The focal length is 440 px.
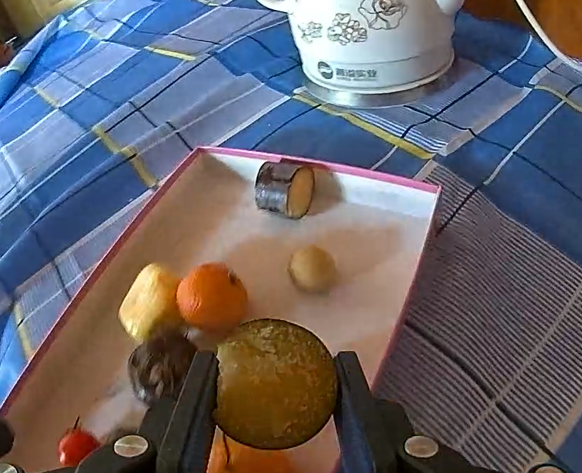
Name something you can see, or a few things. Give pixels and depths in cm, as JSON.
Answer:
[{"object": "pink-rimmed tray", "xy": [365, 272], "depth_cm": 25.6}, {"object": "halved fruit", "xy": [277, 385], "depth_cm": 9.8}]

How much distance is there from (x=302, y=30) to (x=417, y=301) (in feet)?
0.824

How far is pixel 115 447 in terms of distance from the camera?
0.072 meters

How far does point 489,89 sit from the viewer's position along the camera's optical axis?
1.170 feet

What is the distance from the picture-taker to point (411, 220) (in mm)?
270

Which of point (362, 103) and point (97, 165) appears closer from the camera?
point (362, 103)

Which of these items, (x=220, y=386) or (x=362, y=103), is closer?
(x=220, y=386)

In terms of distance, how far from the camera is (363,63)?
1.110ft

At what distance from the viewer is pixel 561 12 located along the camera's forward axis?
0.337 m

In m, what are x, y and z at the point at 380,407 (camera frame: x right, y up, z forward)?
(0.021, -0.039, 0.093)

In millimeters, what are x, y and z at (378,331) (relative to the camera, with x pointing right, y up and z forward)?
(47, -51, 229)

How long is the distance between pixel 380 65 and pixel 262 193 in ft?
0.517

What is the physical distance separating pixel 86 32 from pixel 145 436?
866 mm

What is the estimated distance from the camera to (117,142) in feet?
1.363

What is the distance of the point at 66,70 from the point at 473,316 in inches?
28.55

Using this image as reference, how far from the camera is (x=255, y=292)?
264 millimetres

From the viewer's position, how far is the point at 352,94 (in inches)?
14.55
